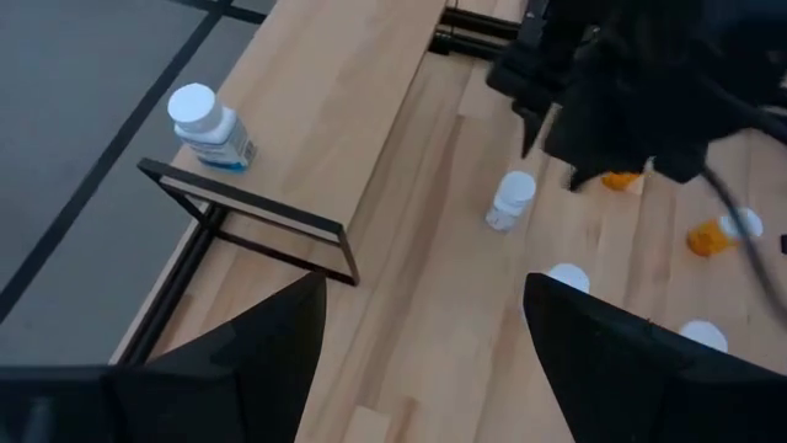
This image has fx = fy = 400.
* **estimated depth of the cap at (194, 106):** 32 cm.
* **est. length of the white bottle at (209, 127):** 9 cm.
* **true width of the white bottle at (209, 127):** 5 cm.
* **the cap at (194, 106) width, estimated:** 4 cm.
